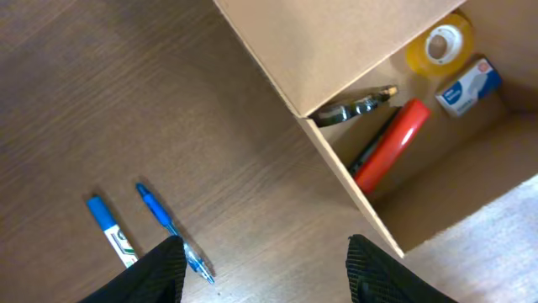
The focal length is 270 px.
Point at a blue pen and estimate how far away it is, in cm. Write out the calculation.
Pixel: (197, 263)
Edge pixels: (137, 183), (212, 283)
Size in pixels = √((212 − 137)² + (283 − 183)²) = 125 px
Physical size ≈ 14.6 cm
Depth = focal length × physical size / size in pixels = 270 × 14.6 / 125 = 31.5 cm
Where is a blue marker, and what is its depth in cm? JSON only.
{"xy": [103, 217], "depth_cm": 30.4}
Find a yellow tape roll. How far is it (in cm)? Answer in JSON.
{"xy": [440, 50], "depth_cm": 27.6}
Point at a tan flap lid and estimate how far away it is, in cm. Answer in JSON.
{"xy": [318, 41], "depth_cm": 19.1}
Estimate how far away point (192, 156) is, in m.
0.303
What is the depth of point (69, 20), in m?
0.281
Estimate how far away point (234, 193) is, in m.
0.309
